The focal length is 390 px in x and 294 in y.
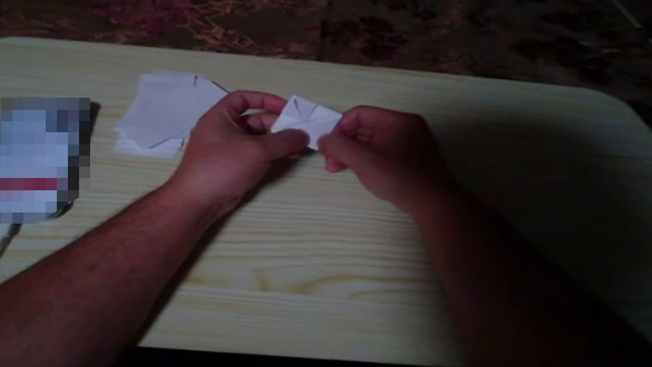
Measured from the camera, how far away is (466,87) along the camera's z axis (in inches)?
18.61

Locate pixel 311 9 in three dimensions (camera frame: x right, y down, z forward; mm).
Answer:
(-33, -537, 849)

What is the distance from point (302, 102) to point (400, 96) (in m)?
0.17

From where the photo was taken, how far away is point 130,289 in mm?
238

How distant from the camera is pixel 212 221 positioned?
0.29 meters

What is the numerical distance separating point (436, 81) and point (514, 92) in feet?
0.30

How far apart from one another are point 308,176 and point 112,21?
0.69 meters

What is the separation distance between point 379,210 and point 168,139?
8.39 inches

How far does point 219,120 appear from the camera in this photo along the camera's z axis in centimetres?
27.9

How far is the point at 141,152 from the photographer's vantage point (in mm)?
342

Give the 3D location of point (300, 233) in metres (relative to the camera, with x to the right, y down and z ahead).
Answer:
(-0.023, 0.054, 0.332)

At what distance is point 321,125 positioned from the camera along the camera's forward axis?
30.5cm

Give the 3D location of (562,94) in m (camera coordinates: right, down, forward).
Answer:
(0.287, -0.149, 0.505)

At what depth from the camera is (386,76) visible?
46.1cm

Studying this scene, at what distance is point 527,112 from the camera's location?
450 millimetres

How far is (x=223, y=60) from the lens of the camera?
1.428 feet

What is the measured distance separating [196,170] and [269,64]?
259 mm
